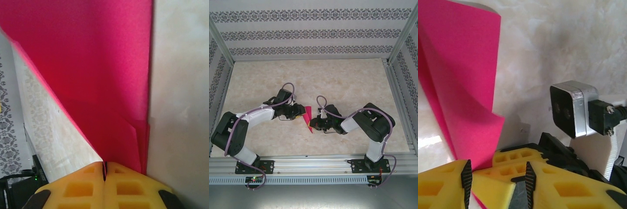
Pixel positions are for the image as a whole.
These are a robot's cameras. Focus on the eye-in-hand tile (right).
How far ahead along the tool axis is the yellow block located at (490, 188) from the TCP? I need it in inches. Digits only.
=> 1.3
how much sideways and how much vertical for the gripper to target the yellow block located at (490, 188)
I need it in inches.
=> 0.2 left, 2.1 down
